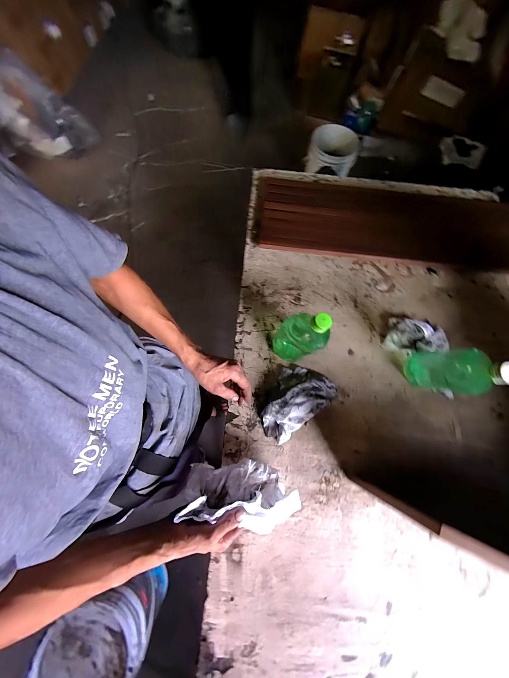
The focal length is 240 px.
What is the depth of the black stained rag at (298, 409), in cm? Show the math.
Edges: (265, 435), (330, 379)
Real size ≈ 18.9 cm
Size in pixels = √((330 − 265)² + (435 − 379)²) = 86 px
Distance from the camera = focal length × real size / size in pixels = 240 × 18.9 / 86 = 52.7 cm
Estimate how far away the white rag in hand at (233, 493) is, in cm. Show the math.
Edges: (182, 490), (301, 507)
Real size ≈ 21.1 cm
Size in pixels = √((301 − 182)² + (507 − 490)²) = 120 px
Distance from the camera = focal length × real size / size in pixels = 240 × 21.1 / 120 = 42.2 cm
